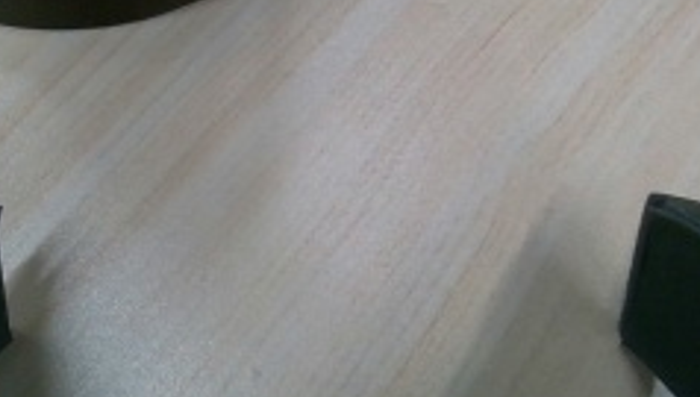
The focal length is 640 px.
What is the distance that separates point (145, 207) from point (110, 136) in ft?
0.05

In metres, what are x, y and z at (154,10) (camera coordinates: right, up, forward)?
(-0.038, 0.036, 0.118)

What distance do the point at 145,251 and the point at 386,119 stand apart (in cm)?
4.8

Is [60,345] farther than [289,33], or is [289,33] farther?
[289,33]

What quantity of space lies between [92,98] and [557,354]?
3.48 inches

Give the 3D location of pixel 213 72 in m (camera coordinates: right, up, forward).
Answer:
(-0.026, 0.024, 0.116)

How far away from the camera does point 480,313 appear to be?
0.10 metres

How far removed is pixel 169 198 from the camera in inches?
4.12

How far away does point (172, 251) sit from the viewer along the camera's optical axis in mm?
101

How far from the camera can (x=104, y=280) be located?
0.320 ft

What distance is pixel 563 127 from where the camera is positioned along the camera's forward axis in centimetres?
12.1

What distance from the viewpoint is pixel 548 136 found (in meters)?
0.12

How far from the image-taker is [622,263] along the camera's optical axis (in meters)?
0.11

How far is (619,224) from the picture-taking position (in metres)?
0.11

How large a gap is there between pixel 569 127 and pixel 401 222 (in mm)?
37

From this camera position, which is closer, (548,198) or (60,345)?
(60,345)

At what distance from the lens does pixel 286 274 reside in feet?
0.34

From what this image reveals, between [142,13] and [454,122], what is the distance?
0.06 metres

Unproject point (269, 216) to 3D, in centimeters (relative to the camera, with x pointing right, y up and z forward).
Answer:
(-1.4, -0.3, 10.6)

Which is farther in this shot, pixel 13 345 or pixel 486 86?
pixel 486 86
